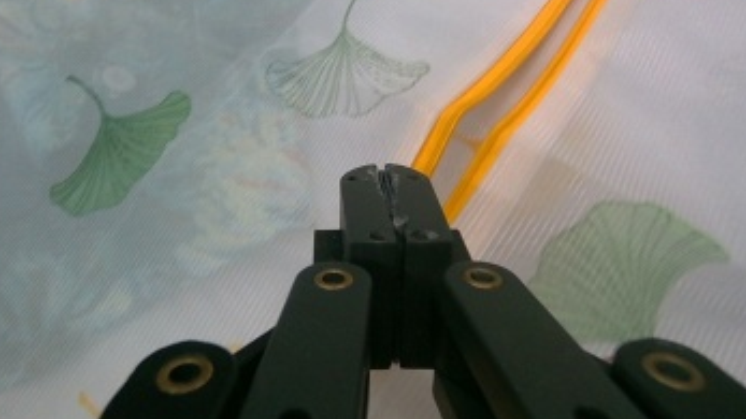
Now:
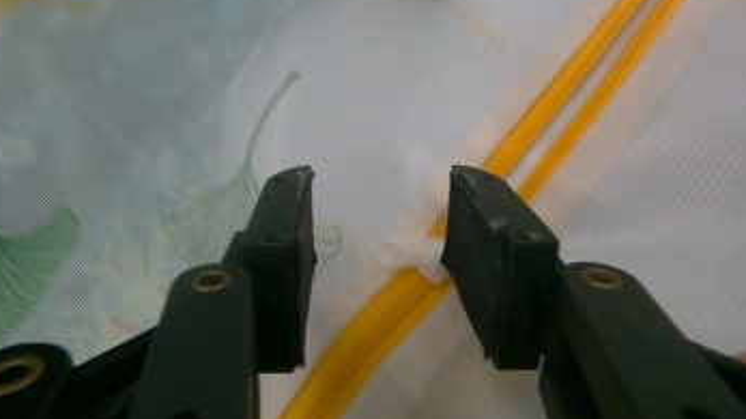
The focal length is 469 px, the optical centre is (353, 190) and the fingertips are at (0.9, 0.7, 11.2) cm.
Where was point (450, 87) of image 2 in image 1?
out of view
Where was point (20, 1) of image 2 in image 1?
out of view
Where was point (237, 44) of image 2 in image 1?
out of view
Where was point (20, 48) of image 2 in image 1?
out of view
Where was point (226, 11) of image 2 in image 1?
out of view
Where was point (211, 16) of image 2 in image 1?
out of view
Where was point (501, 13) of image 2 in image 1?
out of view
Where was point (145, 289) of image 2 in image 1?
[261, 148]
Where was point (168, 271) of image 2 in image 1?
[283, 137]
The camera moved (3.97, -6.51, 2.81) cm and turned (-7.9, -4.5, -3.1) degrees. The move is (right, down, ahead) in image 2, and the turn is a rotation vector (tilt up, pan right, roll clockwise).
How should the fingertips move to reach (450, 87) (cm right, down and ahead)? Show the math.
Same point in image 1: out of view, so can't triangulate
Estimated depth ≈ 13.5 cm
Right of the camera = (x - centre x) · depth / focal length = (450 - 353) · 13.5 / 469 = 2.8 cm
Down from the camera = (y - centre y) · depth / focal length = (87 - 190) · 13.5 / 469 = -3.0 cm
From the fingertips = (right, down, depth) - fingertips = (2.8, -3.0, 13.5) - (0.9, 0.7, 11.2) = (1.9, -3.7, 2.3) cm
Is that point where the fingertips would close? no
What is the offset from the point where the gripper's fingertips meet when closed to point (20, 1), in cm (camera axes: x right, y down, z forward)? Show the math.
Same point in image 1: out of view, so can't triangulate
Estimated depth ≈ 17.5 cm
Right of the camera ≈ -12.6 cm
Down from the camera ≈ -7.2 cm
From the fingertips = (right, down, depth) - fingertips = (-12.6, -7.2, 17.5) - (0.9, 0.7, 11.2) = (-13.5, -7.9, 6.3) cm
Is that point where the fingertips would close? no
